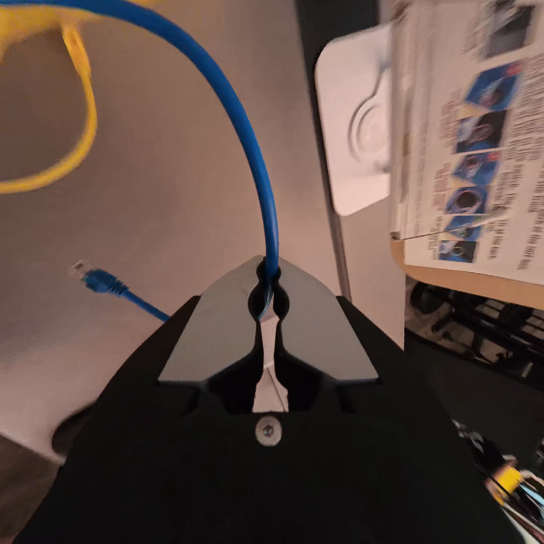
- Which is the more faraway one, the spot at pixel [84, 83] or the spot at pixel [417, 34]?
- The spot at pixel [84, 83], I'd say.
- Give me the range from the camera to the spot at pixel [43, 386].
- I'd say 32.2 centimeters.
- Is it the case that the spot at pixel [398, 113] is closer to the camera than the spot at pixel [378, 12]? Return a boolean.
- true
